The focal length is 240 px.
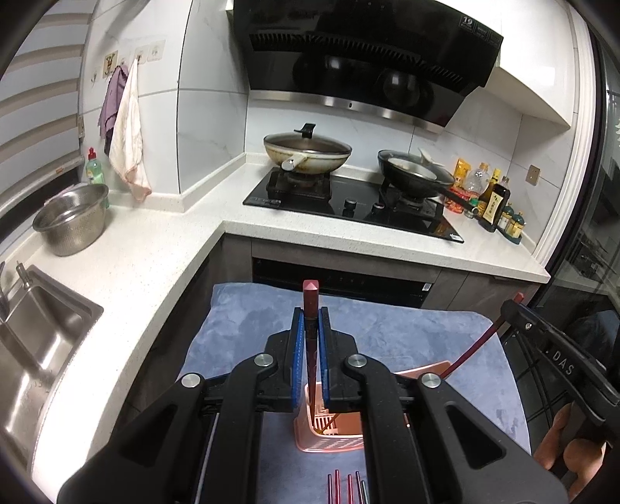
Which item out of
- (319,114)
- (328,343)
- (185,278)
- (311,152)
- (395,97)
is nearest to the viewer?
(328,343)

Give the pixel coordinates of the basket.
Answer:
[329, 434]

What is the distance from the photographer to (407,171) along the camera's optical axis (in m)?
0.73

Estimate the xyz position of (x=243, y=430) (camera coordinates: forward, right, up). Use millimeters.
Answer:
(48, -18, -47)

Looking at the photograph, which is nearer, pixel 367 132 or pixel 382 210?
pixel 382 210

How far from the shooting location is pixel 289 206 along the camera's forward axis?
73.2 centimetres

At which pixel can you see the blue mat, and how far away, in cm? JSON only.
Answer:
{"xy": [407, 341], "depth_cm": 43.7}

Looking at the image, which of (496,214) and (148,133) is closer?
(148,133)

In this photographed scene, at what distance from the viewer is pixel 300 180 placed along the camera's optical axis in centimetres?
85.2

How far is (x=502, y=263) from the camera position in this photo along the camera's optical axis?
66.0 cm

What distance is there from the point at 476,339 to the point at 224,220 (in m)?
0.72

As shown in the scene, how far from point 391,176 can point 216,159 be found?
2.131ft

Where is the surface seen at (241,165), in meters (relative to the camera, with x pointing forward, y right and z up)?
(1.049, -0.327, 0.410)

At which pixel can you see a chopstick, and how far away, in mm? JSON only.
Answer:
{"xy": [310, 310], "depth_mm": 117}

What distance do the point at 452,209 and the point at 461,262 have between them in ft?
1.50

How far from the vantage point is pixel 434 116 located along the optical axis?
0.82m

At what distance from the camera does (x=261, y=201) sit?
0.73 metres

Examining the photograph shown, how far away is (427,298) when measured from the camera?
760 mm

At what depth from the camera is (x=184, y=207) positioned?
2.031 ft

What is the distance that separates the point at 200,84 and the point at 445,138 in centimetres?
108.9
